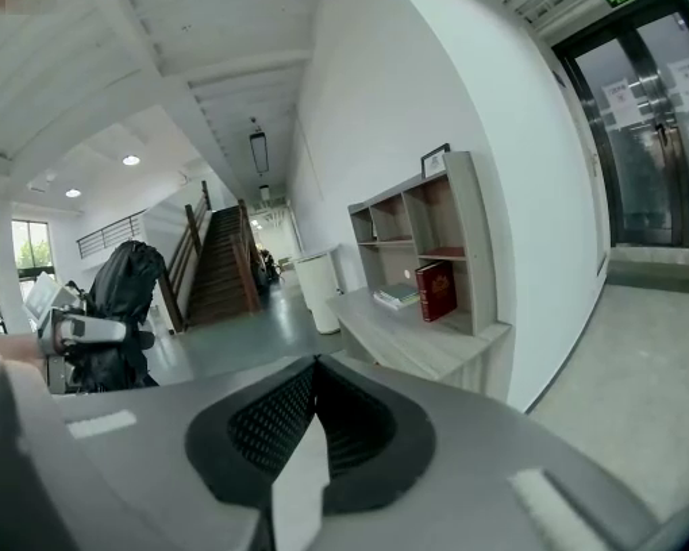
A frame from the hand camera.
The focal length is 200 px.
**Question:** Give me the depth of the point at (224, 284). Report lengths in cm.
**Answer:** The camera sees the point at (224, 284) at a depth of 348.5 centimeters.

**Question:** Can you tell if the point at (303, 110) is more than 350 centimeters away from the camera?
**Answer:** No

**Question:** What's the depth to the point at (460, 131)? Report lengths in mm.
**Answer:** The point at (460, 131) is at a depth of 576 millimeters.

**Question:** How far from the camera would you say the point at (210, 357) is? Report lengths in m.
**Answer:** The depth of the point at (210, 357) is 1.898 meters.

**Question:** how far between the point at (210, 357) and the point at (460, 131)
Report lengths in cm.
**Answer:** A string stretched from the point at (210, 357) to the point at (460, 131) would measure 270.6 centimeters.

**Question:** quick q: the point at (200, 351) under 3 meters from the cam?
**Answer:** Yes

